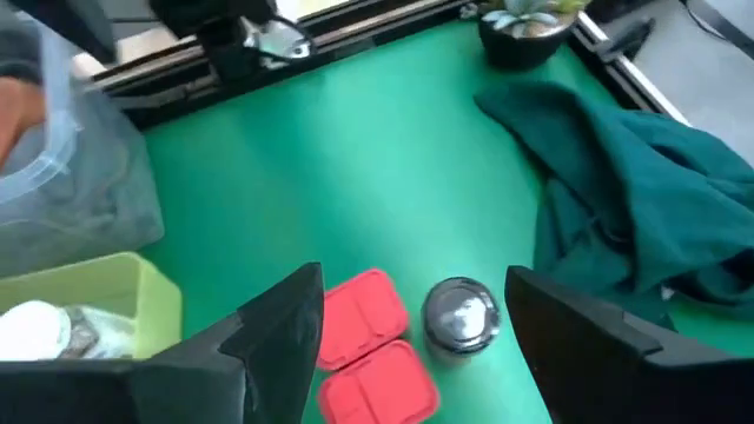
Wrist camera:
fingertip approach offset of the green cloth at pixel x=645, y=222 (centimeters) ... 15.8
left or right from the jaws to the green cloth at pixel x=645, y=222 ... right
